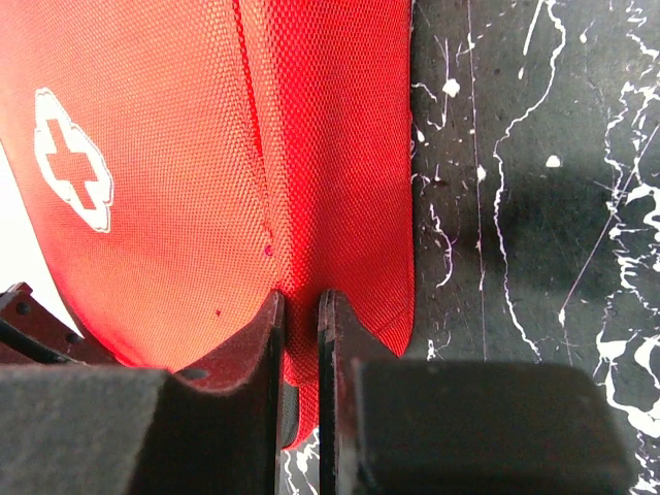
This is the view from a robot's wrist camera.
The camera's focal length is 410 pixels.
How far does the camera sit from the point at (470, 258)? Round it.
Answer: 0.18 meters.
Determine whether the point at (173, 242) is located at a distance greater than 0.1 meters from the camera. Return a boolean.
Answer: True
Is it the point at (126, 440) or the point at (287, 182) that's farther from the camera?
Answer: The point at (287, 182).
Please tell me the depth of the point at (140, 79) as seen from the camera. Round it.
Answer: 0.14 meters.
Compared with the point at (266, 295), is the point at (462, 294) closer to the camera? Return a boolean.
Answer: False
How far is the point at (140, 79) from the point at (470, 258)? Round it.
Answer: 0.15 meters.
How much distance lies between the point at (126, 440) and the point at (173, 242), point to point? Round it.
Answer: 0.15 meters.
